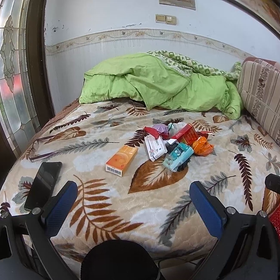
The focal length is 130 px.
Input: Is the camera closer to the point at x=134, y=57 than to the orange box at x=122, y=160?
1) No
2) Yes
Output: 1
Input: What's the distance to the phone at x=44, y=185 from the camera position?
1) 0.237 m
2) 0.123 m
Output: 1
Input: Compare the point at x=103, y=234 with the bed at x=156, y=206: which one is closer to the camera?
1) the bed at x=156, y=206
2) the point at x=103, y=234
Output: 2
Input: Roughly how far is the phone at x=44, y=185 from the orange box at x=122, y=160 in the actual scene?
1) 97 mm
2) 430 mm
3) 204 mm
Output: 3
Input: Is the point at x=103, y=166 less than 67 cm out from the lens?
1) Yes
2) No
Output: 1
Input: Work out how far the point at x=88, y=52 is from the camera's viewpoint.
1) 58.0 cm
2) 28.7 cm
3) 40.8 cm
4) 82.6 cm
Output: 4
